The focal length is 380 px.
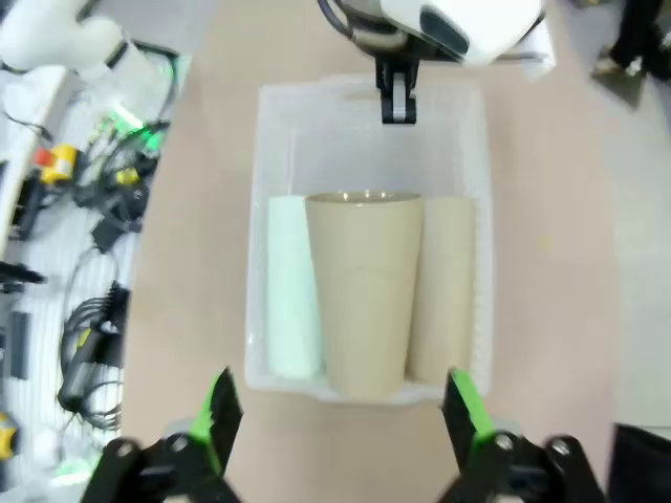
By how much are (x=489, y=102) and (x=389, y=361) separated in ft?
1.13

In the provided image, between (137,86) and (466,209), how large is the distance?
2.067 feet

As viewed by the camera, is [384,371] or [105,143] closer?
[384,371]

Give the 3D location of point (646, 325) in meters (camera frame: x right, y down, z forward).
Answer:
(1.116, 0.220, 1.042)

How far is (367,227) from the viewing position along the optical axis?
0.780ft

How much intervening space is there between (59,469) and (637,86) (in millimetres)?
2376

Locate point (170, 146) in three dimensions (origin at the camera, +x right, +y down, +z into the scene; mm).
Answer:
(-232, -165, 479)

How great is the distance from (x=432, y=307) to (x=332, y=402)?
0.16 meters

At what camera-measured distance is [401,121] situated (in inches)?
10.90

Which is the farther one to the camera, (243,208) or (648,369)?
(648,369)

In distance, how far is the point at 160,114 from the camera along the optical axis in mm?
654

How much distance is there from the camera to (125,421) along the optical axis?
1.312 ft

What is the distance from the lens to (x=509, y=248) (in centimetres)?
38.1

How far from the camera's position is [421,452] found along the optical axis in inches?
13.82

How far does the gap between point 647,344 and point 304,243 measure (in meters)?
1.39

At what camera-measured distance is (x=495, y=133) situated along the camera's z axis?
0.41 meters

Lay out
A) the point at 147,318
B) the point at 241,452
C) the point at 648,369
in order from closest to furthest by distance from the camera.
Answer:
the point at 241,452 → the point at 147,318 → the point at 648,369

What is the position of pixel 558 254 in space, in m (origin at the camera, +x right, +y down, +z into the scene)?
(0.242, -0.012, 0.371)

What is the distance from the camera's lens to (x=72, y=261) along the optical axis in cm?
63.7

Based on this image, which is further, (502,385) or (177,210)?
(177,210)

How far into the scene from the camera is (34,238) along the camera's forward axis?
671mm

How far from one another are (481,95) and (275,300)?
353mm

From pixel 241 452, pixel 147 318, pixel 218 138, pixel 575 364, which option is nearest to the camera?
pixel 575 364
